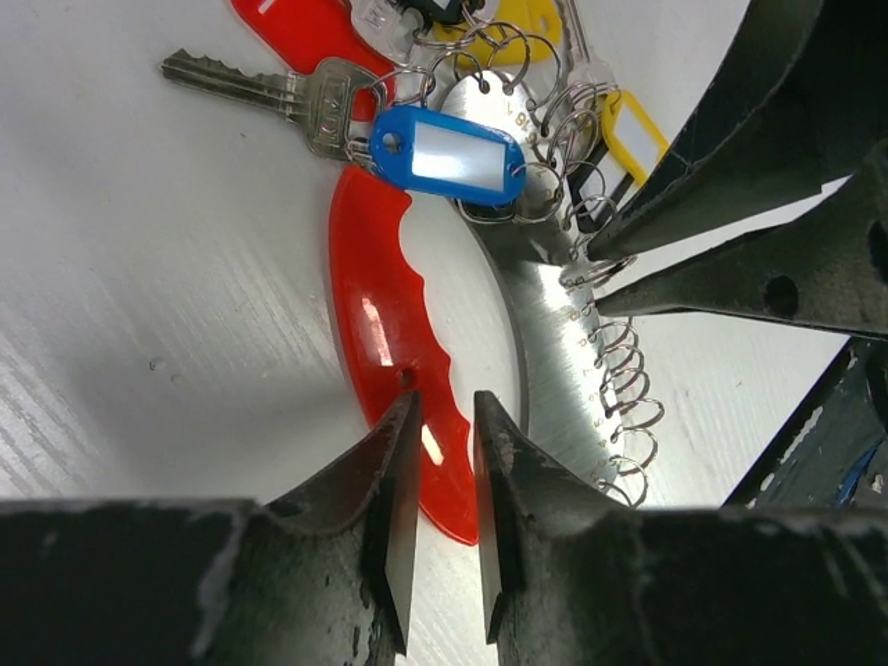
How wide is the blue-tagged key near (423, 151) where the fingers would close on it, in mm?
My estimate is 22 millimetres.
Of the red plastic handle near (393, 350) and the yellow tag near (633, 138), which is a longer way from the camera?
Looks like the yellow tag.
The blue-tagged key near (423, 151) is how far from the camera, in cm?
Its depth is about 14.4 centimetres.
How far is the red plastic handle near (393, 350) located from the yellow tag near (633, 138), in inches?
Roughly 4.8 inches.
